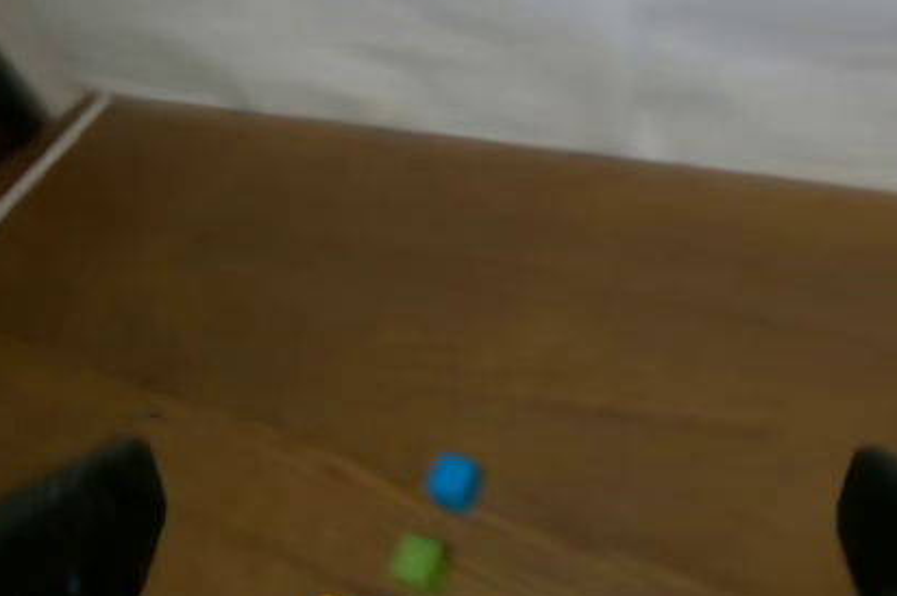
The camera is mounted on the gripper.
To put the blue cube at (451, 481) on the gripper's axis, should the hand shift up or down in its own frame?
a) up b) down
b
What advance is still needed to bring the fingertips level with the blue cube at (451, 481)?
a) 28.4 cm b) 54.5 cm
a
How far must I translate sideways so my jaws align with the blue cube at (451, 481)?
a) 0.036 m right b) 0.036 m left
b
